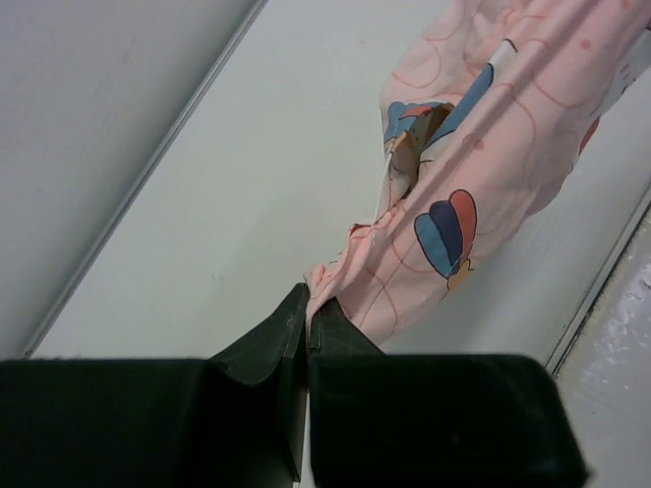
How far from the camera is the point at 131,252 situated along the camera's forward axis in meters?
0.716

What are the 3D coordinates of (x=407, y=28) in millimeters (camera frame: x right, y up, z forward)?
(133, 372, 664)

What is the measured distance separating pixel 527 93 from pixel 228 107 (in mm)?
665

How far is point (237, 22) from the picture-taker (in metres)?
0.770

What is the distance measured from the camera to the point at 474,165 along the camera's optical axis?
148mm

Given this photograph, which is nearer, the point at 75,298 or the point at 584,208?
the point at 584,208

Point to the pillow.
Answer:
[416, 137]

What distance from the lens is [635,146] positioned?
540 millimetres

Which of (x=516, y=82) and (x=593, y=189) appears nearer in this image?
(x=516, y=82)

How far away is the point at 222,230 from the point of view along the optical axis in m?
0.677

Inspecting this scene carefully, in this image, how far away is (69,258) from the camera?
0.719 m

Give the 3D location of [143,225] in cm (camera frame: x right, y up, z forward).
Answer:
(-33.6, 4.4, 72.1)

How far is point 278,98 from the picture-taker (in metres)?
0.702

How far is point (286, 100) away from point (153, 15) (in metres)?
0.244

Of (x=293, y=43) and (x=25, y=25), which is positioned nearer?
(x=25, y=25)

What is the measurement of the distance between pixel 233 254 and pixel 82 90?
335 mm

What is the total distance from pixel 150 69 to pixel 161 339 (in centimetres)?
45.7

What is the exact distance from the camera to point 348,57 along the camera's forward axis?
2.239ft
